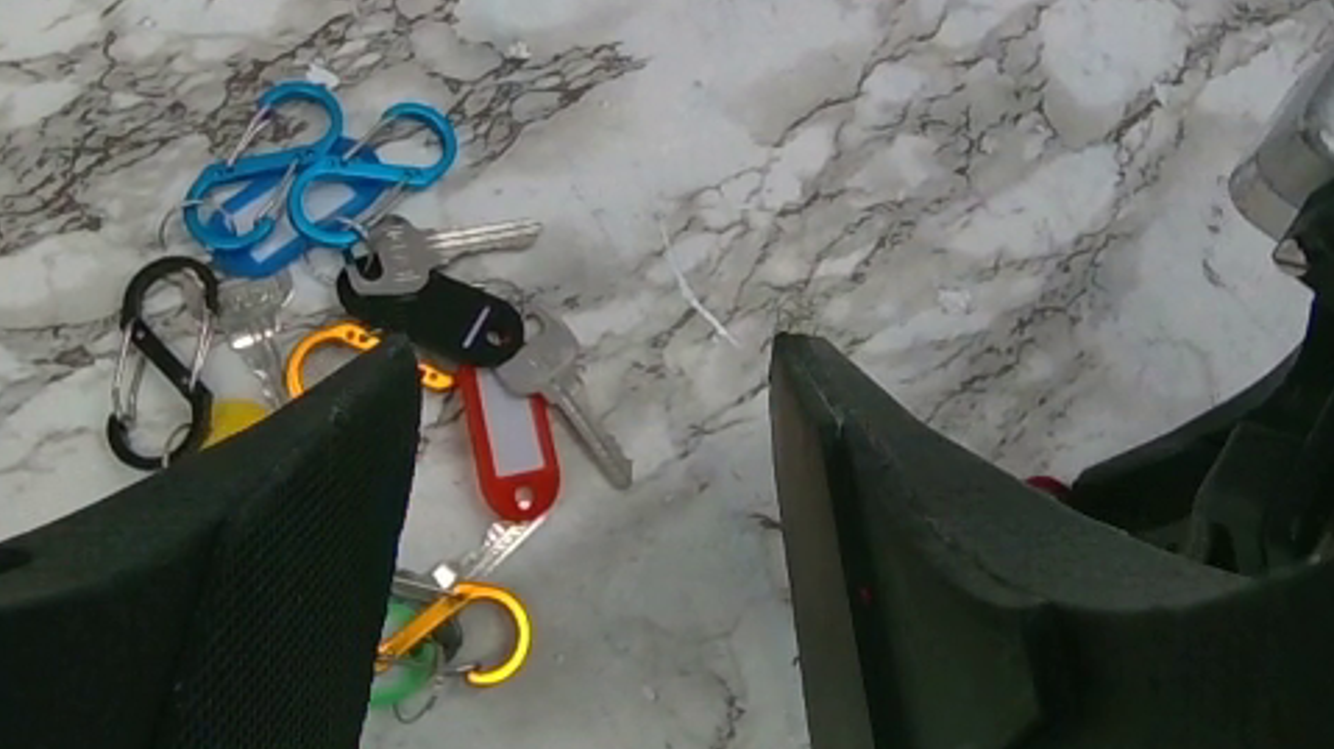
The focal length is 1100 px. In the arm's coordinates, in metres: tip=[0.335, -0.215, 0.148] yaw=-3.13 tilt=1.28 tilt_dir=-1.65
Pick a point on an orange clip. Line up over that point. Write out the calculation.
Orange clip: pixel (477, 636)
Where the gripper would land: (465, 502)
Error right in the picture: about 0.005 m
Error up in the picture: about -0.030 m
Picture right, in the arm's axes = (cos(yaw), sin(yaw)) = (cos(-3.13), sin(-3.13)) = (-1.000, -0.012)
Picture up, in the arm's axes = (-sin(yaw), cos(yaw)) = (0.012, -1.000)
Move = error right * picture right + error up * picture up = 0.005 * (-1.000, -0.012) + (-0.030) * (0.012, -1.000) = (-0.005, 0.030) m
Target = tip + move = (0.335, -0.215) + (-0.005, 0.030) = (0.330, -0.185) m
Distance to move = sqrt((-0.005)^2 + 0.030^2) = 0.030 m
Lined up already (within 0.02 m)? 0.030 >= 0.02, so no
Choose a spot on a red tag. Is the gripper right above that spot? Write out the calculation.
Red tag: pixel (505, 444)
Where the gripper would land: (465, 502)
Error right in the picture: about 0.009 m
Error up in the picture: about 0.014 m
Picture right, in the arm's axes = (cos(yaw), sin(yaw)) = (cos(-3.13), sin(-3.13)) = (-1.000, -0.012)
Picture up, in the arm's axes = (-sin(yaw), cos(yaw)) = (0.012, -1.000)
Move = error right * picture right + error up * picture up = 0.009 * (-1.000, -0.012) + 0.014 * (0.012, -1.000) = (-0.009, -0.014) m
Target = tip + move = (0.335, -0.215) + (-0.009, -0.014) = (0.326, -0.229) m
Distance to move = sqrt((-0.009)^2 + (-0.014)^2) = 0.017 m
Lined up (within 0.02 m)? 0.017 < 0.02, so yes
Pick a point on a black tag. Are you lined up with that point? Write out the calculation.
Black tag: pixel (430, 313)
Where the gripper would land: (465, 502)
Error right in the picture: about -0.011 m
Error up in the picture: about 0.044 m
Picture right, in the arm's axes = (cos(yaw), sin(yaw)) = (cos(-3.13), sin(-3.13)) = (-1.000, -0.012)
Picture up, in the arm's axes = (-sin(yaw), cos(yaw)) = (0.012, -1.000)
Move = error right * picture right + error up * picture up = -0.011 * (-1.000, -0.012) + 0.044 * (0.012, -1.000) = (0.012, -0.044) m
Target = tip + move = (0.335, -0.215) + (0.012, -0.044) = (0.347, -0.259) m
Distance to move = sqrt(0.012^2 + (-0.044)^2) = 0.046 m
Lined up (within 0.02 m)? 0.046 >= 0.02, so no
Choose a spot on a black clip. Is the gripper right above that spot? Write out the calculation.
Black clip: pixel (168, 355)
Where the gripper would land: (465, 502)
Error right in the picture: about -0.072 m
Error up in the picture: about 0.031 m
Picture right, in the arm's axes = (cos(yaw), sin(yaw)) = (cos(-3.13), sin(-3.13)) = (-1.000, -0.012)
Picture up, in the arm's axes = (-sin(yaw), cos(yaw)) = (0.012, -1.000)
Move = error right * picture right + error up * picture up = -0.072 * (-1.000, -0.012) + 0.031 * (0.012, -1.000) = (0.072, -0.030) m
Target = tip + move = (0.335, -0.215) + (0.072, -0.030) = (0.407, -0.245) m
Distance to move = sqrt(0.072^2 + (-0.030)^2) = 0.078 m
Lined up (within 0.02 m)? 0.078 >= 0.02, so no
